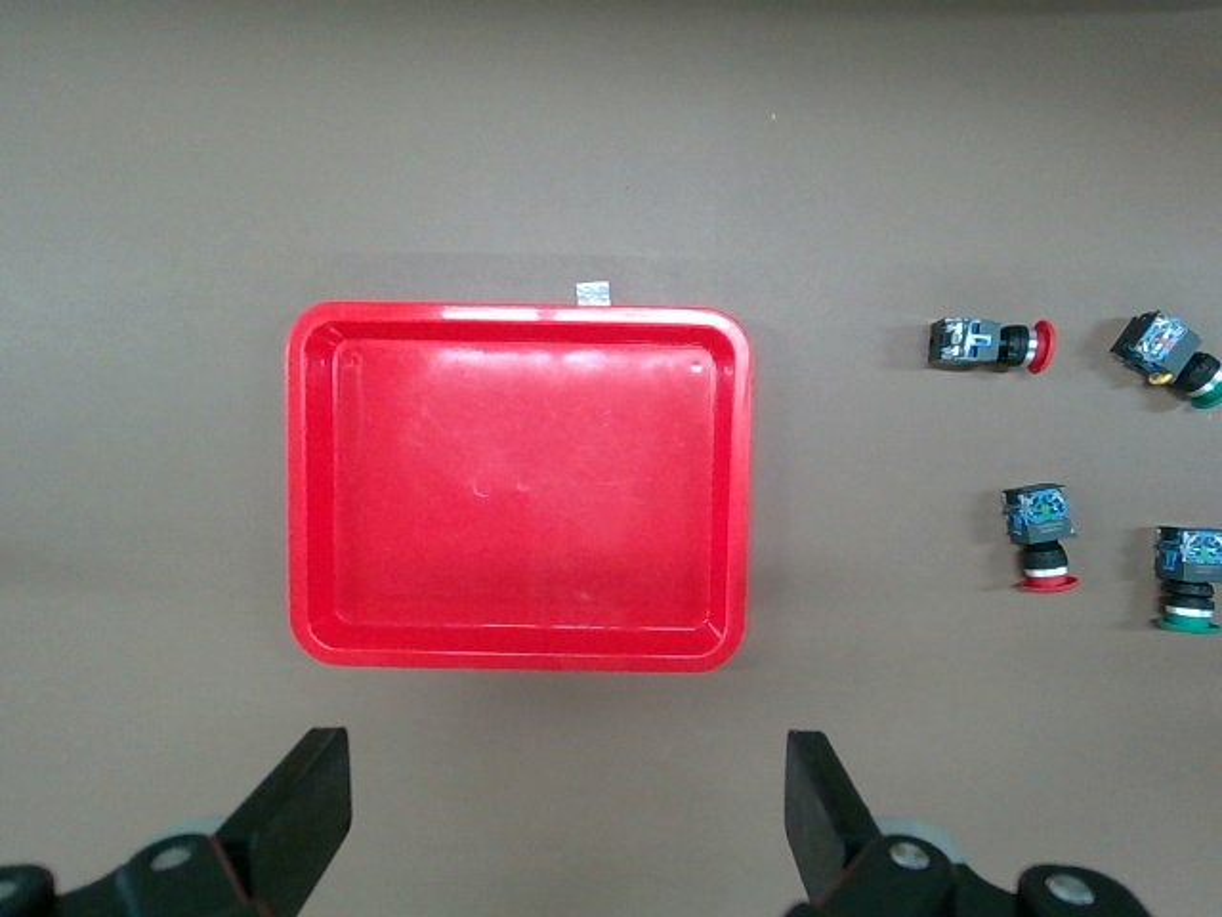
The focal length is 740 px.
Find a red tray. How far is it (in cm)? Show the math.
Position in the image: (520, 478)
Edge pixels: (288, 482), (746, 491)
Span in the image = √((746 - 288)² + (491 - 482)²) = 458 px
Real span ≈ 33.0 cm
Distance from the camera = focal length · real span / span in the image = 740 · 33.0 / 458 = 53.3 cm
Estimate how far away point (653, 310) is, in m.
0.53
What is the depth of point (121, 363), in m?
0.55
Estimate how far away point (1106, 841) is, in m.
0.58
